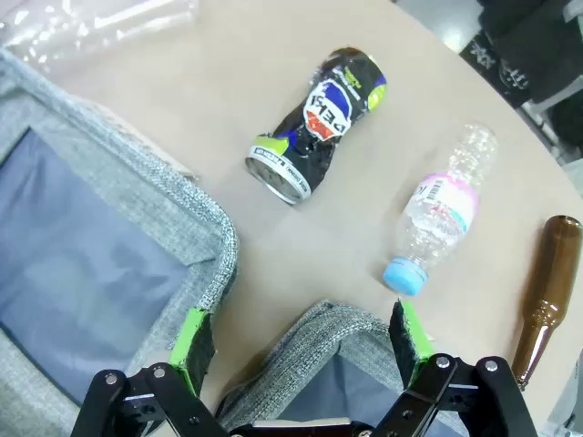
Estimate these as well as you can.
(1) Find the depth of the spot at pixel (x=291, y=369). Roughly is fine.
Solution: 185 millimetres
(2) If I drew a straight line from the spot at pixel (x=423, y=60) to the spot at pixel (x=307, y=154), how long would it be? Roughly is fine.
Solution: 209 millimetres
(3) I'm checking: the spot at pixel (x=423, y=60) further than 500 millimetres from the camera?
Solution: no
